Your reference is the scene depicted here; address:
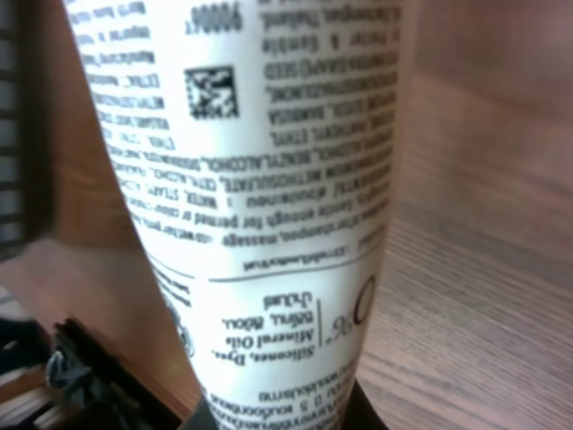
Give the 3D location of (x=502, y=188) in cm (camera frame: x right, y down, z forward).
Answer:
(10.3, -1.3, 19.3)

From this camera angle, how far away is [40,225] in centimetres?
46.0

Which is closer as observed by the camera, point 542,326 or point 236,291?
point 236,291

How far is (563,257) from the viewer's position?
18.4cm

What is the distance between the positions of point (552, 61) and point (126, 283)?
1.278ft

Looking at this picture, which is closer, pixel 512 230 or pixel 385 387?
pixel 512 230

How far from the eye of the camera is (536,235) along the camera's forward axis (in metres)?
0.189

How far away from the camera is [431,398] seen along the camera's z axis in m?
0.239

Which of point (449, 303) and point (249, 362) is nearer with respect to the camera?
point (249, 362)

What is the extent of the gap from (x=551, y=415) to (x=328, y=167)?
0.736 ft

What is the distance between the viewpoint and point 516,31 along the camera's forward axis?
176 millimetres

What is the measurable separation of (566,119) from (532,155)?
19 millimetres

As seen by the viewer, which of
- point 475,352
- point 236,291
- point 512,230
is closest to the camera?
point 236,291

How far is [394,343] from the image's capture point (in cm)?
24.5

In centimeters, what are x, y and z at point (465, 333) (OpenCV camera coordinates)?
(9.7, 6.4, 21.8)

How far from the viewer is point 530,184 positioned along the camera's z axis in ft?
0.610

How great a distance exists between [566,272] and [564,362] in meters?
0.046

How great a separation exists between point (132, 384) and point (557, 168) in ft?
1.392

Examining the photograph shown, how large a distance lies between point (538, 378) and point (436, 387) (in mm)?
55

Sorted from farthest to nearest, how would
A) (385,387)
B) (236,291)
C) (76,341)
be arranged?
(76,341)
(385,387)
(236,291)

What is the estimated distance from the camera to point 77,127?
1.306 ft

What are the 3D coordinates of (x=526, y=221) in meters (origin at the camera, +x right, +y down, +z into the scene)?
(0.113, 0.003, 0.190)

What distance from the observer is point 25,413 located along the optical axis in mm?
358
